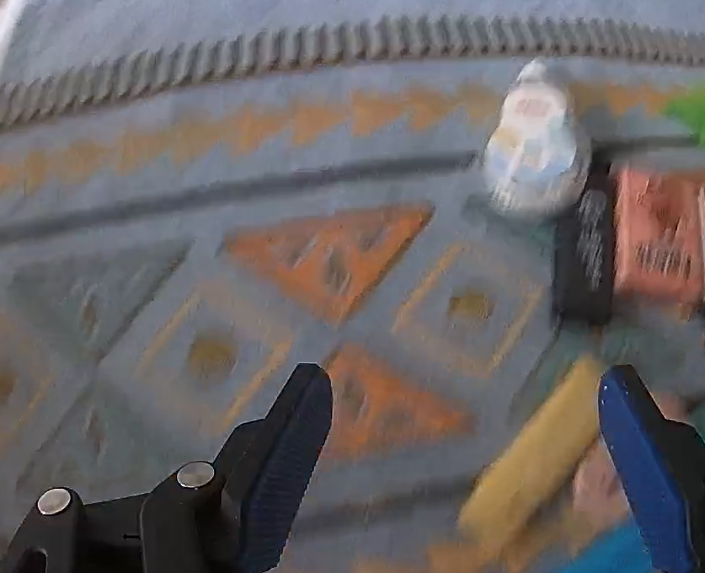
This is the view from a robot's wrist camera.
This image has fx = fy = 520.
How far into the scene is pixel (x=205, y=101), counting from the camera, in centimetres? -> 21.6cm, roughly.
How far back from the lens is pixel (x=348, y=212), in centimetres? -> Around 20.2cm.
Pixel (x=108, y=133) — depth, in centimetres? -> Looks like 20.9cm.
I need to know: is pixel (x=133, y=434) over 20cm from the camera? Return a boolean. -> false
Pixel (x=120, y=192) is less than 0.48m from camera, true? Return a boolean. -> true
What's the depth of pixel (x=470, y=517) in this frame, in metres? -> Pixel (x=470, y=517) sits about 0.158m away.
